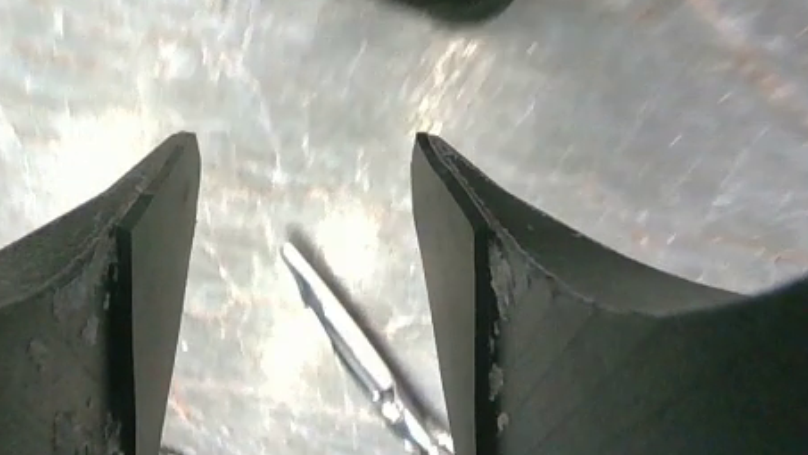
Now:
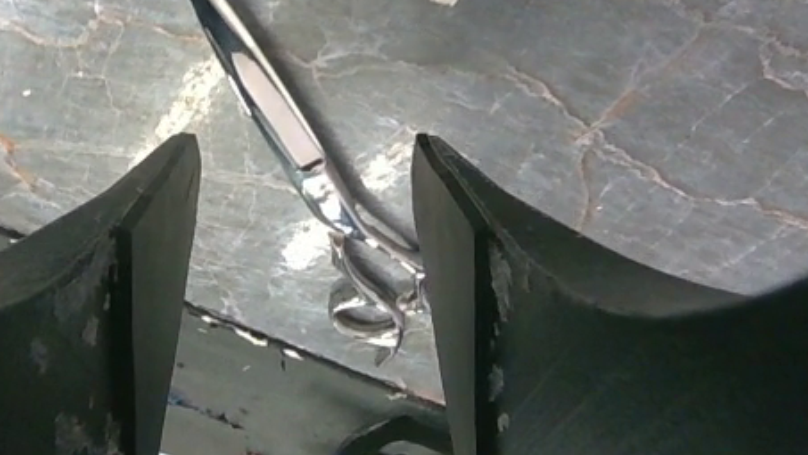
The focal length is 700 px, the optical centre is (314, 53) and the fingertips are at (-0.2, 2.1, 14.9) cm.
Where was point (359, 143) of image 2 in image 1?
[428, 385]
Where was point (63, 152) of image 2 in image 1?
[210, 389]
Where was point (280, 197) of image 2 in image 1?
[375, 430]
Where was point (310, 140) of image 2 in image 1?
[385, 371]
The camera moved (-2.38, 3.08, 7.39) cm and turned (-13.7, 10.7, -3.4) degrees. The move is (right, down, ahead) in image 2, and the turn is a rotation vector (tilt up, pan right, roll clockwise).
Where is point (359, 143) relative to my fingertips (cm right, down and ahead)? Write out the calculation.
Match in image 1: (428, 385)
Lens distortion: small
Without the rotation = (428, 385) rotated by (13.7, -10.7, 3.4) degrees = (279, 197)
Parallax in x = 279 − 359 = -80 px
Pixels from centre = 279 − 314 = -35 px
Depth = (focal length × move right − pixels from centre × move ahead) ÷ parallax = (700 × (-2.38) − (-35) × 7.39) ÷ (-80) = (-1666 − (-258.65)) ÷ (-80) = -1407.35 ÷ (-80) = 17.6 cm
Right of the camera = (x − centre x) × depth ÷ focal length = (359 − 314) × 17.6 ÷ 700 = 1.1 cm
Down from the camera = (y − centre y) × depth ÷ focal length = (143 − 53) × 17.6 ÷ 700 = 2.3 cm
From the fingertips = (right, down, depth) − fingertips = (1.1, 2.3, 17.6) − (-0.2, 2.1, 14.9) = (1.3, 0.2, 2.7) cm
Between the fingers? no
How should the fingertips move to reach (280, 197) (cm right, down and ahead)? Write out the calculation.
Match in image 1: (375, 430)
Lens distortion: small
Without the rotation = (375, 430) rotated by (13.7, -10.7, 3.4) degrees = (228, 235)
Parallax in x = 228 − 280 = -52 px
Pixels from centre = 228 − 314 = -86 px
Depth = (focal length × move right − pixels from centre × move ahead) ÷ parallax = (700 × (-2.38) − (-86) × 7.39) ÷ (-52) = (-1666 − (-635.54)) ÷ (-52) = -1030.46 ÷ (-52) = 19.8 cm
Right of the camera = (x − centre x) × depth ÷ focal length = (280 − 314) × 19.8 ÷ 700 = -1.0 cm
Down from the camera = (y − centre y) × depth ÷ focal length = (197 − 53) × 19.8 ÷ 700 = 4.1 cm
From the fingertips = (right, down, depth) − fingertips = (-1.0, 4.1, 19.8) − (-0.2, 2.1, 14.9) = (-0.8, 2.0, 4.9) cm
Between the fingers? no
